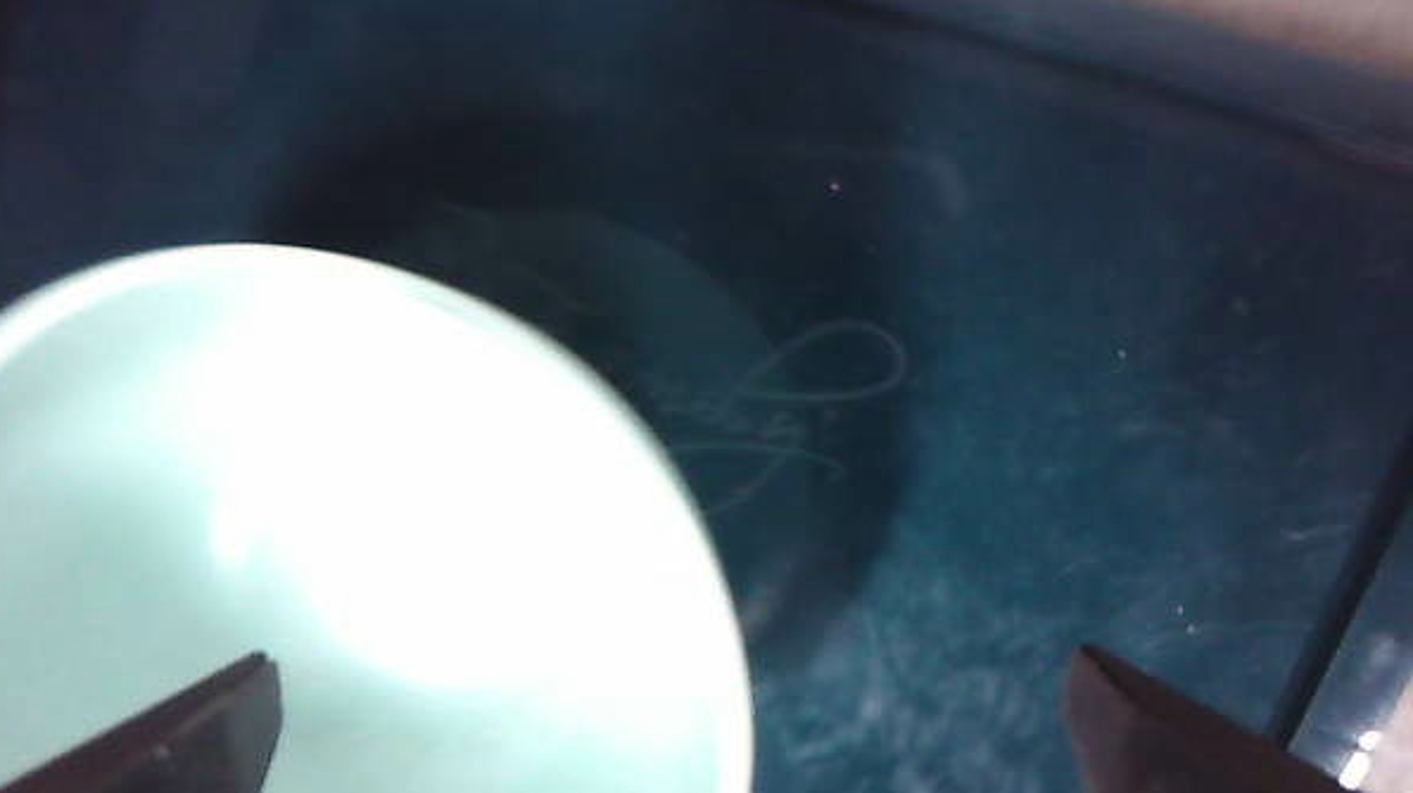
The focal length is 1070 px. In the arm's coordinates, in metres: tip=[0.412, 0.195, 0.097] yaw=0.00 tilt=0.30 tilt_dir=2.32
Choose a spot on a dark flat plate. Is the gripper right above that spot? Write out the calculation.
Dark flat plate: pixel (1034, 457)
Going straight down, the gripper lands at: (689, 665)
Error right in the picture ≈ 0.045 m
Error up in the picture ≈ 0.018 m
Picture right, in the arm's axes = (cos(yaw), sin(yaw)) = (cos(0.00), sin(0.00)) = (1.000, 0.000)
Picture up, in the arm's axes = (-sin(yaw), cos(yaw)) = (0.000, 1.000)
Move = error right × picture right + error up × picture up = 0.045 × (1.000, 0.000) + 0.018 × (0.000, 1.000) = (0.045, 0.018) m
Goal = tip + move = (0.412, 0.195) + (0.045, 0.018) = (0.457, 0.213) m
Distance to move = √(0.045² + 0.018²) = 0.048 m
Lined up (within 0.02 m)? 0.048 ≥ 0.02, so no
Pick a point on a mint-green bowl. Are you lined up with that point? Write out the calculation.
Mint-green bowl: pixel (300, 646)
Going straight down, the gripper lands at: (689, 665)
Error right in the picture ≈ -0.080 m
Error up in the picture ≈ -0.023 m
Picture right, in the arm's axes = (cos(yaw), sin(yaw)) = (cos(0.00), sin(0.00)) = (1.000, 0.000)
Picture up, in the arm's axes = (-sin(yaw), cos(yaw)) = (0.000, 1.000)
Move = error right × picture right + error up × picture up = -0.080 × (1.000, 0.000) + (-0.023) × (0.000, 1.000) = (-0.080, -0.023) m
Goal = tip + move = (0.412, 0.195) + (-0.080, -0.023) = (0.332, 0.172) m
Distance to move = √((-0.080)² + (-0.023)²) = 0.083 m
Lined up (within 0.02 m)? 0.083 ≥ 0.02, so no
